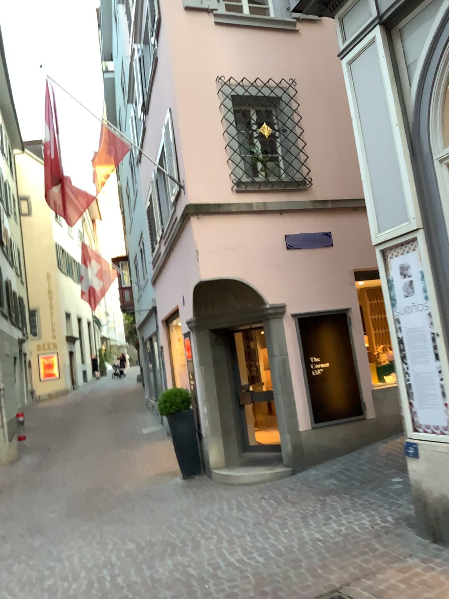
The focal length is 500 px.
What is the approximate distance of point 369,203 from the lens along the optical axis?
4.19 meters

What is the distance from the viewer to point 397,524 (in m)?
4.14

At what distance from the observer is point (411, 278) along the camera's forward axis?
392cm

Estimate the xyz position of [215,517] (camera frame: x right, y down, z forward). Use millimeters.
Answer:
(-82, 2219, 4973)

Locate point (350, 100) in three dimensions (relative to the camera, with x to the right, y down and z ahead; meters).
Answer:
(1.12, -1.69, 4.41)

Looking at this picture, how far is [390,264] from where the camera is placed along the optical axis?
4090 mm

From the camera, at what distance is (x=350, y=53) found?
14.2 ft

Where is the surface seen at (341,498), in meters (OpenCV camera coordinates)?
(1.16, 2.02, 4.94)

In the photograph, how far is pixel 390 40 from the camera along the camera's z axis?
4008 mm

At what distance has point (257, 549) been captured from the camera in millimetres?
4043

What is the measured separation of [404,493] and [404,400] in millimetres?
1279

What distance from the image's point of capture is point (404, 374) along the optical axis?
13.1 ft

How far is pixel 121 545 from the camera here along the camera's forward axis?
15.1ft

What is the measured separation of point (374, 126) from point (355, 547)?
3.34 m
